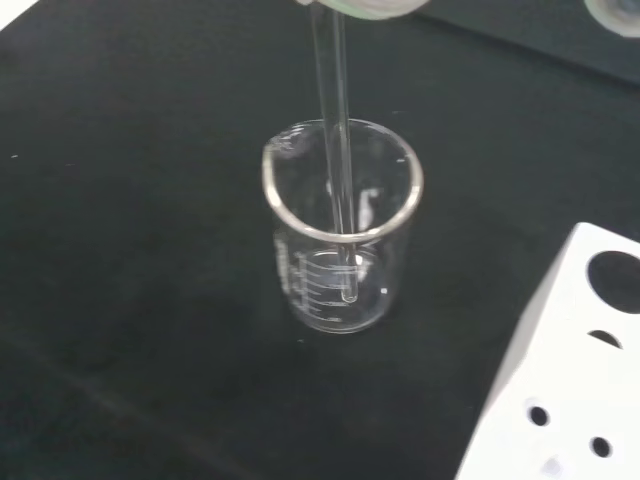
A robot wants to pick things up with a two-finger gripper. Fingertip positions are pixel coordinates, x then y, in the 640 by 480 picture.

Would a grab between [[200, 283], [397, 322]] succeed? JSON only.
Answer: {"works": false, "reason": "slips"}

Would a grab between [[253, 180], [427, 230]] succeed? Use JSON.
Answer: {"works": true}

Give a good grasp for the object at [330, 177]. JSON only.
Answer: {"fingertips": [[244, 205], [435, 215]]}

